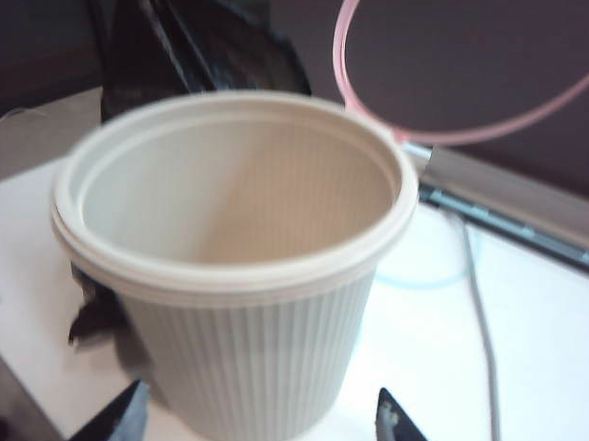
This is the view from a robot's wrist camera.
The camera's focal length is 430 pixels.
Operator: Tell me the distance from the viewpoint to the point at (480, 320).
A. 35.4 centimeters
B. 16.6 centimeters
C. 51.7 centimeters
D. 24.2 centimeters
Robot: C
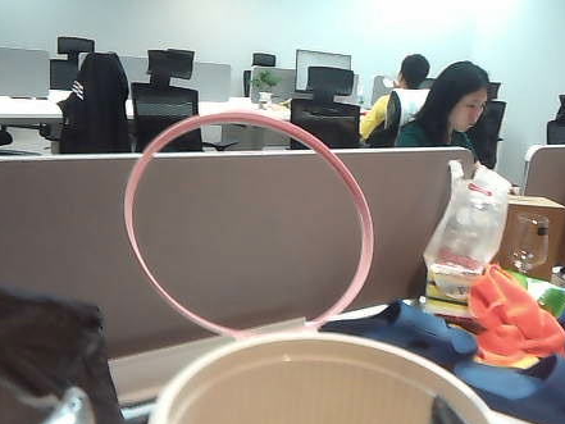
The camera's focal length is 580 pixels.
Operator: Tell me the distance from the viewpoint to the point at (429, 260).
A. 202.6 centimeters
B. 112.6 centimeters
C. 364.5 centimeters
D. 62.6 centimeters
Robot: B
